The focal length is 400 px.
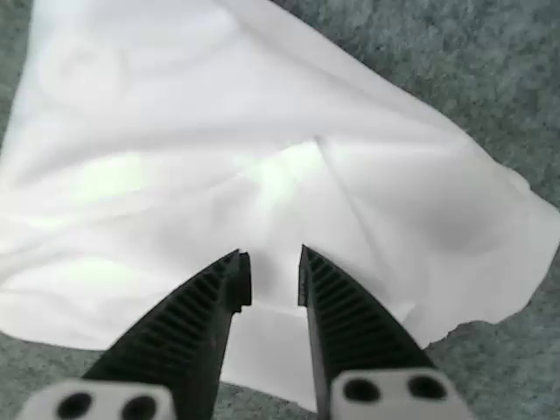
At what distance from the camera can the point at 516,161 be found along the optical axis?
14.3 centimetres

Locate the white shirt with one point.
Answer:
[220,149]

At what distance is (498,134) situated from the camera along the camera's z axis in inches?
5.49

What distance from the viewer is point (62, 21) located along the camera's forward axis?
0.122m

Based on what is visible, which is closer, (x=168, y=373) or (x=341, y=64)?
(x=168, y=373)

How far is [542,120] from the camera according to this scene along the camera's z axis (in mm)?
136

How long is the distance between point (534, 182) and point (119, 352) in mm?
148

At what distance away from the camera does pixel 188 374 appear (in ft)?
0.267

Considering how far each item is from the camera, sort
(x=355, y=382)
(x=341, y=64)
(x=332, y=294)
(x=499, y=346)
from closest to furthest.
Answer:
(x=355, y=382)
(x=332, y=294)
(x=341, y=64)
(x=499, y=346)

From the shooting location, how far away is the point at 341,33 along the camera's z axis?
0.127m

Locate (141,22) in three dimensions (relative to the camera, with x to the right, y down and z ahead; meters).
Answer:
(-0.041, -0.057, 0.124)

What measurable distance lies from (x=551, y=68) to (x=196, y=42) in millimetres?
114

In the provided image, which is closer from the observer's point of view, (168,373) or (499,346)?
(168,373)

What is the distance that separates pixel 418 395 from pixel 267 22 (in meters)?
0.109

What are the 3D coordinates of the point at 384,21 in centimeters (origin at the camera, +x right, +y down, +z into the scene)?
(3.4, -5.7, 12.5)

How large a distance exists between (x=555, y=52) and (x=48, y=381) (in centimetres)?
27.6

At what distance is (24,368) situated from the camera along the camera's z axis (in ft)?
0.714

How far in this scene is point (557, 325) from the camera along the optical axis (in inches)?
7.03
